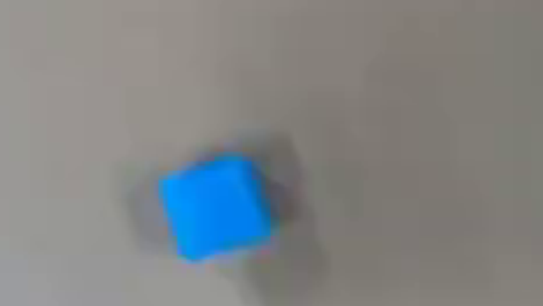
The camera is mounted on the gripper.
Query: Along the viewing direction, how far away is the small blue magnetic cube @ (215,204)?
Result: About 0.204m from the camera.
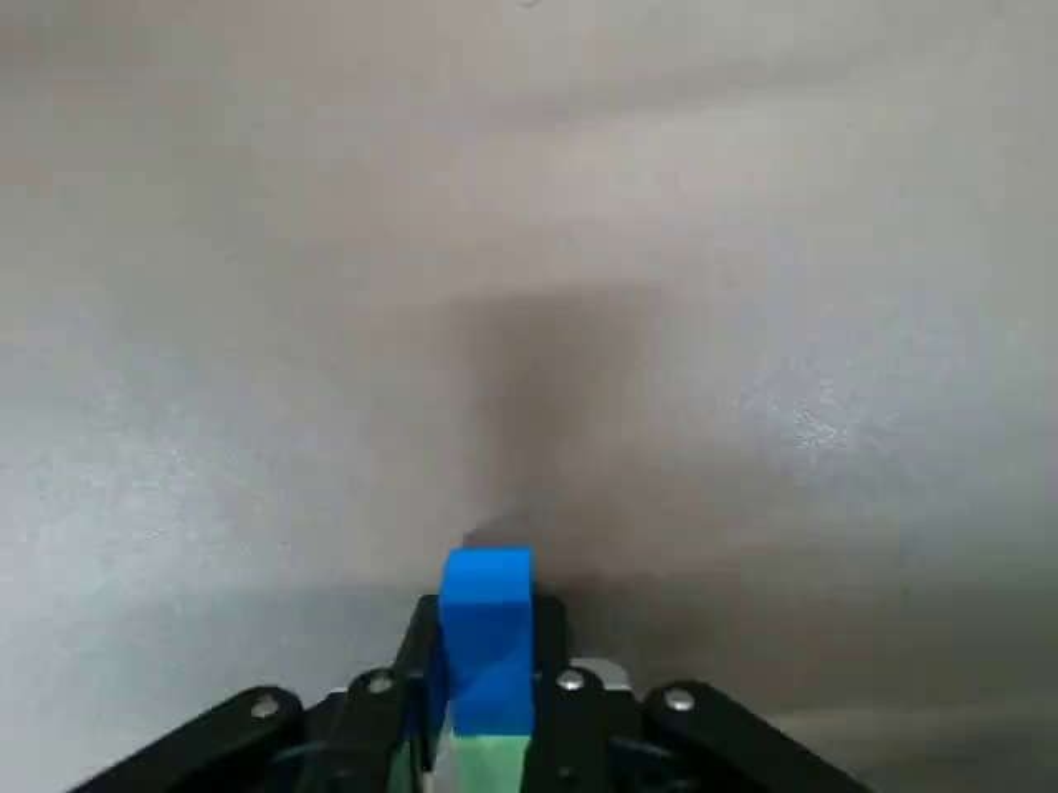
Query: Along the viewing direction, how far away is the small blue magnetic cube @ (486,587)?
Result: About 0.132m from the camera.
